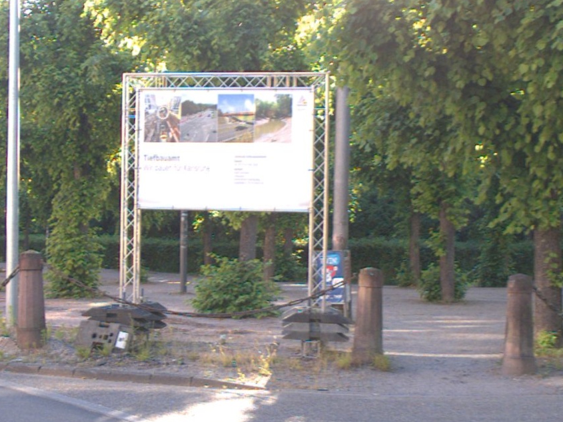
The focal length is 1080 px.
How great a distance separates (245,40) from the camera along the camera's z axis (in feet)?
63.6

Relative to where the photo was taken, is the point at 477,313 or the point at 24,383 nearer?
the point at 24,383

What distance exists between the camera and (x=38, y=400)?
1054 cm

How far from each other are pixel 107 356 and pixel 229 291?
7356 mm

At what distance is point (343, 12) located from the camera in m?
14.5

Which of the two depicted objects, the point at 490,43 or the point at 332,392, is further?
the point at 490,43

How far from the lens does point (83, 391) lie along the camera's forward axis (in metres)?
11.0

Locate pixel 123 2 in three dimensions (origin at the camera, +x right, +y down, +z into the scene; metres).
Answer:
(-2.94, -3.71, 20.09)

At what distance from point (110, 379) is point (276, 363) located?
6.97ft

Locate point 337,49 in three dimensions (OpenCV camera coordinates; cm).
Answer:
(72, -198, 1393)

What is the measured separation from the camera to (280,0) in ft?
63.7

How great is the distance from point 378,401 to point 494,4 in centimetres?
520

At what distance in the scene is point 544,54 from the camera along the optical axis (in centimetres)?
1315

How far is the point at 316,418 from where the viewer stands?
377 inches

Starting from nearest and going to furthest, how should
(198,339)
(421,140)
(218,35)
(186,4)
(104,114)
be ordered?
(198,339), (421,140), (218,35), (186,4), (104,114)

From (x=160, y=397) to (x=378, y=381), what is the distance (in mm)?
2781

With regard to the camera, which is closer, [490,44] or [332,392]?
[332,392]

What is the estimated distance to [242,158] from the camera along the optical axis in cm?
1418

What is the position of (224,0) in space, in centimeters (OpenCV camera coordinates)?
(-104, -362, 1946)

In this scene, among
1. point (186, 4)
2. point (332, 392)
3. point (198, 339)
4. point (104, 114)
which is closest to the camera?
point (332, 392)

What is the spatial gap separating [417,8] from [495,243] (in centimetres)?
2697

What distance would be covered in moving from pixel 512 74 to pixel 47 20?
14353 millimetres

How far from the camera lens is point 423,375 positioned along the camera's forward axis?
12.7m
